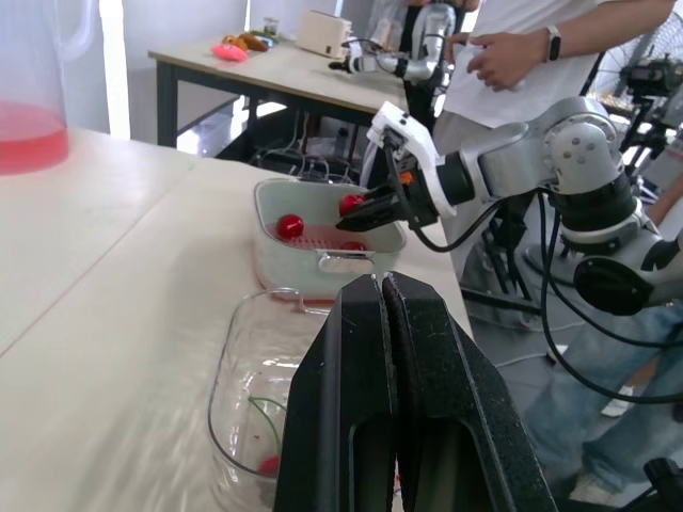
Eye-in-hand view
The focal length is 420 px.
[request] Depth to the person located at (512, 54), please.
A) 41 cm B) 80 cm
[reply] B)
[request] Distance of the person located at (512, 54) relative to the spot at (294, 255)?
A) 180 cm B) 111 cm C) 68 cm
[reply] C)
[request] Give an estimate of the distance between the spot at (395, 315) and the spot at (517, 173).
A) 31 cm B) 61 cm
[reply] A)
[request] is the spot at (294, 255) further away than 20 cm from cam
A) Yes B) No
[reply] A)
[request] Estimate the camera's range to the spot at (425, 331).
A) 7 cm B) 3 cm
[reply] A)
